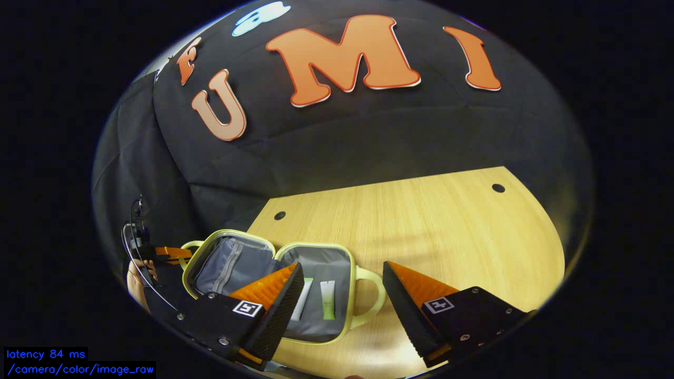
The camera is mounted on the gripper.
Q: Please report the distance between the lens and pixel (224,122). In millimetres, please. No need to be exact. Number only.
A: 478
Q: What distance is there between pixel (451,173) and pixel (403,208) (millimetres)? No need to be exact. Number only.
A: 300
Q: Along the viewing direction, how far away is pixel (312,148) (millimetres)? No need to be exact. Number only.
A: 561
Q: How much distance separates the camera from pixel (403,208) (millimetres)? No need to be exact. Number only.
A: 507
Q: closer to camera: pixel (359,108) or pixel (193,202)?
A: pixel (359,108)
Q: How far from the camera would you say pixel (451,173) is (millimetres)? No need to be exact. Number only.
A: 568
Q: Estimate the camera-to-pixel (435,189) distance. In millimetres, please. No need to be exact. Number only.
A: 534
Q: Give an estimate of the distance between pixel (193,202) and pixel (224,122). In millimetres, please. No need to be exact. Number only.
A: 543
